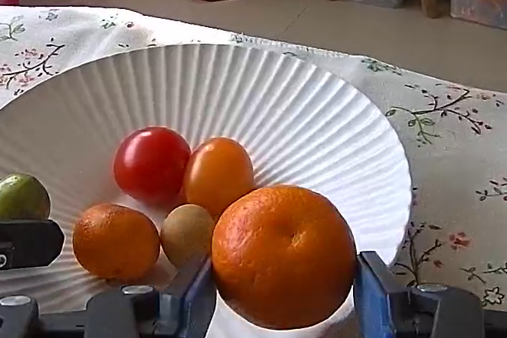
Tap the green fruit at (18, 198) on its side nearest the big orange at (281, 245). Does it scoot left or right as the camera sees it? Left.
After a left-right flip of the image, is the big orange at (281, 245) to the right or left of the green fruit at (18, 198)? Left.
Flicking between left and right images of a stereo camera here, which would appear to jump more: the green fruit at (18, 198) or the big orange at (281, 245)? The big orange.
If the green fruit at (18, 198) gets picked up only if it is not closer to the camera than the big orange at (281, 245), does the green fruit at (18, 198) get picked up? Yes.
